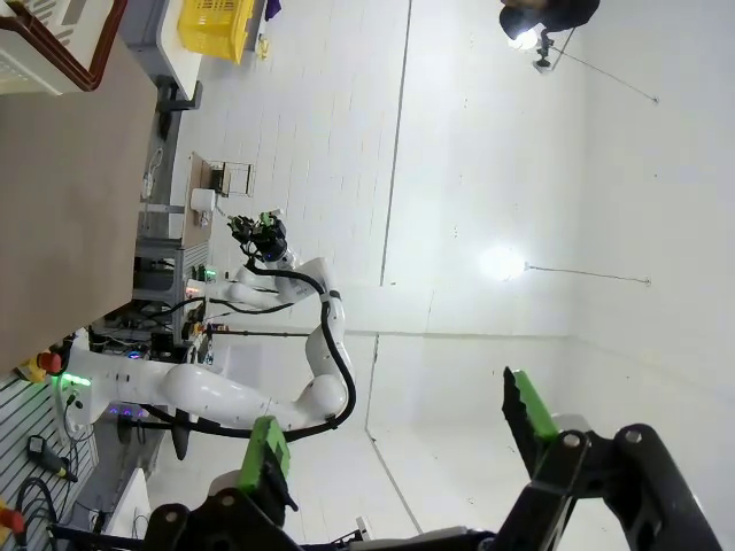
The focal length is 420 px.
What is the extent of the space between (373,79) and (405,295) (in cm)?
242.1

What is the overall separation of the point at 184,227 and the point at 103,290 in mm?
1728

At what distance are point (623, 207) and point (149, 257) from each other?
4585 millimetres

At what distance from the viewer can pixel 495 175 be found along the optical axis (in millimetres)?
4526

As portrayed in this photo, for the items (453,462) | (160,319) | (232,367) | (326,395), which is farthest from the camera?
(453,462)

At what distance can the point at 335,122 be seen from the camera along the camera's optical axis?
420.5 centimetres

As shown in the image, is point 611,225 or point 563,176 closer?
point 611,225

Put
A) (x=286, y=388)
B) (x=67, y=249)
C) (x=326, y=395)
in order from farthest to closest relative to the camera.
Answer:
(x=286, y=388) → (x=326, y=395) → (x=67, y=249)

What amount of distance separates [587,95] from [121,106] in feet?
17.643

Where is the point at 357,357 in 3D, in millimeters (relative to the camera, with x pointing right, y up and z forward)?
(-116, -834, 4655)

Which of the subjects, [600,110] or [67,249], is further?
[600,110]

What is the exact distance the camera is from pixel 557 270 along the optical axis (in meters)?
4.798

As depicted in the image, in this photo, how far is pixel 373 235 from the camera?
446.5 centimetres

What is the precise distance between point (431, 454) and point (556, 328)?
225.3cm

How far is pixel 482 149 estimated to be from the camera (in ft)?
14.620

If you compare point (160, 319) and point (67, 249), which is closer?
point (67, 249)

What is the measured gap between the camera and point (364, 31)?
405.5 cm

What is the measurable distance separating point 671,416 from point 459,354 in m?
2.522

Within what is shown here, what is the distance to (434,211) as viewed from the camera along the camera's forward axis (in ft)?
14.786

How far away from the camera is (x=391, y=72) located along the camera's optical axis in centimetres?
417.8

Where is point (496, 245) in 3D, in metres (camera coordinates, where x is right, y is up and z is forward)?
(1.490, 0.448, 4.658)

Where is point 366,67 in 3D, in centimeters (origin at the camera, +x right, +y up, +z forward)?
(-1.2, 236.9, 413.5)

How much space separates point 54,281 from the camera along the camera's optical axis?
0.566 metres
